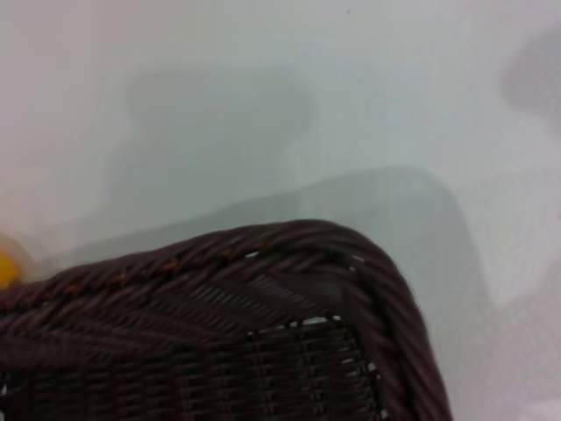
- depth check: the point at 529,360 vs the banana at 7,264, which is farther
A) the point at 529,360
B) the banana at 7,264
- B
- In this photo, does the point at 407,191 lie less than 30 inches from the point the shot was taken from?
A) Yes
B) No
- A
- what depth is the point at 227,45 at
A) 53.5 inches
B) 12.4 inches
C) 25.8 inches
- B
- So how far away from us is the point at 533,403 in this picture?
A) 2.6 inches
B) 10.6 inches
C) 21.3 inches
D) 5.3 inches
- B
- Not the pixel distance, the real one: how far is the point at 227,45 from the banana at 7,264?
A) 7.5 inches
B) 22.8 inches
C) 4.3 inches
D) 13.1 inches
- A
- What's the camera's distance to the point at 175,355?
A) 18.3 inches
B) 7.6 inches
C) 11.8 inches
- C
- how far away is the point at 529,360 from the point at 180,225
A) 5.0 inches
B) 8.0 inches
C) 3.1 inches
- B
